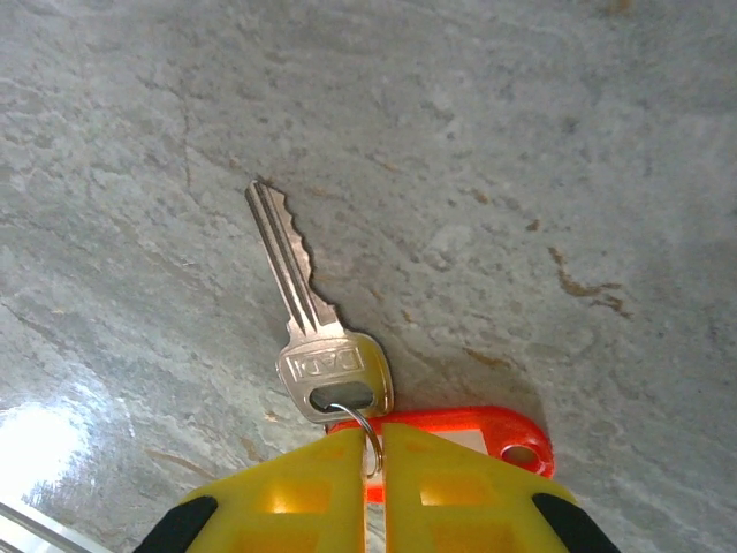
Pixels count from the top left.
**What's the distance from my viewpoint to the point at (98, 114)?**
3.7 inches

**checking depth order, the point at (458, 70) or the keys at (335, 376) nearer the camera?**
the point at (458, 70)

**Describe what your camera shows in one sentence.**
A silver key on a metal ring with a red tag lies on a grey, stone-patterned surface, with my yellow gripper fingers at the ring.

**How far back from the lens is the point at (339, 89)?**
2.9 inches

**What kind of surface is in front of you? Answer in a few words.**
A mottled grey, stone-look surface

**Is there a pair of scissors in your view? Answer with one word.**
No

